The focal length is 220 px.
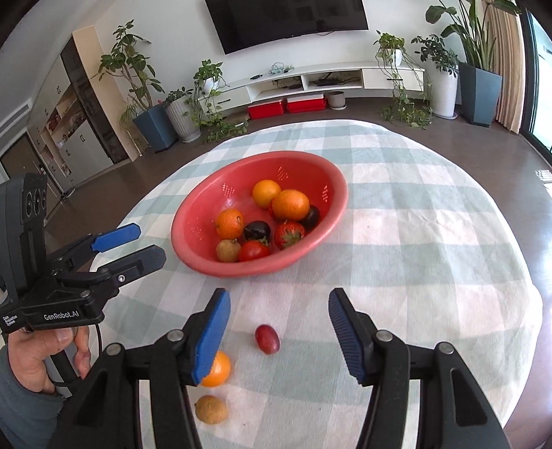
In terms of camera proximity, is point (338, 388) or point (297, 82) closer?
point (338, 388)

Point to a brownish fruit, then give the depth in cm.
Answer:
[227,249], 23.1 cm

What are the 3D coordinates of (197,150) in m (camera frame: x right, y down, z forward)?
(-0.736, -0.704, 1.929)

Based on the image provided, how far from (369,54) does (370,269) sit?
215.2cm

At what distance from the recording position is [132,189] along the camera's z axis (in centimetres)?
188.2

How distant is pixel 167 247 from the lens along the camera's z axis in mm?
305

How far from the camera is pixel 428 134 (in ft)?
4.013

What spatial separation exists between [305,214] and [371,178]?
0.140 m

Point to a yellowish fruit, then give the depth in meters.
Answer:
(211,409), 0.125 meters

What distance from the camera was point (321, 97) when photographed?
1.738m

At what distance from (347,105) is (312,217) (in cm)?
203.7

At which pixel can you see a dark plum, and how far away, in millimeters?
[258,230], 248 millimeters

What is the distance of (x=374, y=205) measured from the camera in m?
0.259

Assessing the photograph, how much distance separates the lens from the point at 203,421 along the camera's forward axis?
121 mm

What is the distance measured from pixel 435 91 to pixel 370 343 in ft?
6.772

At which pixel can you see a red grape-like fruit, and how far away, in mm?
(267, 339), 168 mm

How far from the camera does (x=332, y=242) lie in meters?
0.238

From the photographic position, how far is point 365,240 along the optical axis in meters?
0.228

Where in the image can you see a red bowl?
[190,216]

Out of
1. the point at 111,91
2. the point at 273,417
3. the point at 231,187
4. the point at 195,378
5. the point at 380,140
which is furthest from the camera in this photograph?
the point at 111,91

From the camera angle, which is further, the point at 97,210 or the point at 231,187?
the point at 97,210

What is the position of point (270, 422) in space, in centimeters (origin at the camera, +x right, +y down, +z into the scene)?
(-0.5, 15.7, 12.6)
